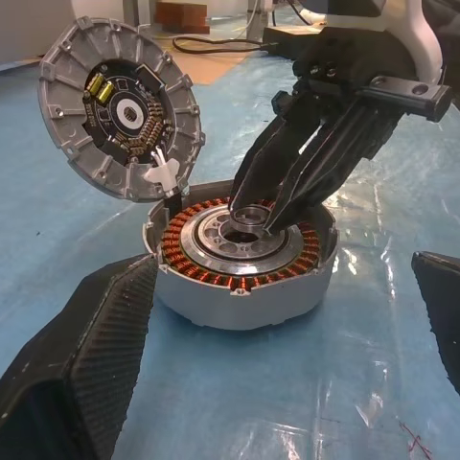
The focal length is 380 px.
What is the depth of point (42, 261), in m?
0.207
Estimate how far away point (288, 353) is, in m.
0.167
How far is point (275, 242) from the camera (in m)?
0.179
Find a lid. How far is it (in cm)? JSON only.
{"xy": [121, 110], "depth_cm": 18.6}
